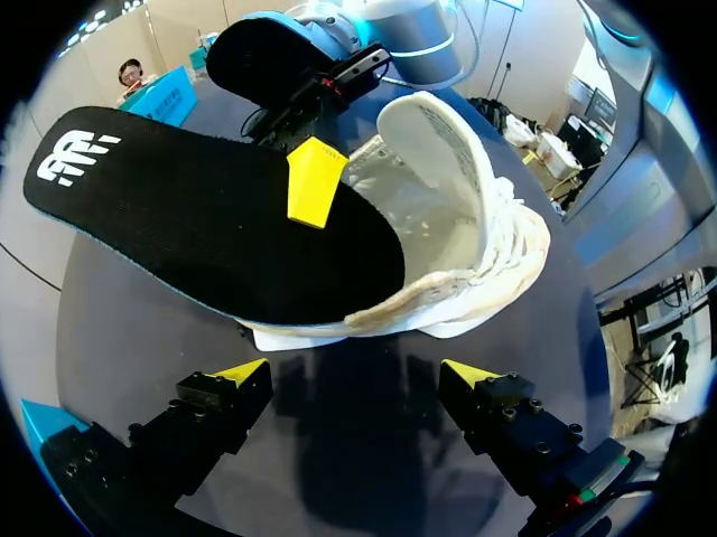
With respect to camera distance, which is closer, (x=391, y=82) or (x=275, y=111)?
(x=275, y=111)

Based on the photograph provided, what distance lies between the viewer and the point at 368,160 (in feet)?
0.41

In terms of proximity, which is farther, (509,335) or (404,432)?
(509,335)

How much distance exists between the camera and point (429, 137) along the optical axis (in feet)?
0.30

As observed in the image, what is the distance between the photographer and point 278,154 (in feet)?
0.33

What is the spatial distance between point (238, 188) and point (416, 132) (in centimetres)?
8.4

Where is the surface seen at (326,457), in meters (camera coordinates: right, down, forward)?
(-0.024, 0.148, 0.149)

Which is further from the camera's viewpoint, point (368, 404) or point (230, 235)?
point (368, 404)

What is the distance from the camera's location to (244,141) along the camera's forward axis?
301 millimetres

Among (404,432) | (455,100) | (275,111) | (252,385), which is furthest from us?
(455,100)

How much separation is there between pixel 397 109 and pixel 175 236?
104mm

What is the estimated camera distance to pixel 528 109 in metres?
1.48

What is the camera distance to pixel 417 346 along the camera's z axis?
18.7 centimetres

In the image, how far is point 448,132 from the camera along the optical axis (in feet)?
0.25

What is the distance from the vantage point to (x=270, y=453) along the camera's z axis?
0.15 metres

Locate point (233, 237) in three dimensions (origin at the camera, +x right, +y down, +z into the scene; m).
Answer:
(-0.050, -0.015, 0.087)

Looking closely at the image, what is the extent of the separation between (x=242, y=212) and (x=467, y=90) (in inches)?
96.68

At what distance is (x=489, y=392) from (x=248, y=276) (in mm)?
99

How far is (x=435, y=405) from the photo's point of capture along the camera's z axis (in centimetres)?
16.6

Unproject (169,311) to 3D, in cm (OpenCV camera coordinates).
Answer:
(-20.0, 4.0, 19.4)

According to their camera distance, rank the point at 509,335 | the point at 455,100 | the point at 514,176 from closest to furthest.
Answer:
the point at 509,335, the point at 514,176, the point at 455,100

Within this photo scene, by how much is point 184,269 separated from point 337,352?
14.0cm

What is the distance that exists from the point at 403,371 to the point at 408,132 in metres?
0.17
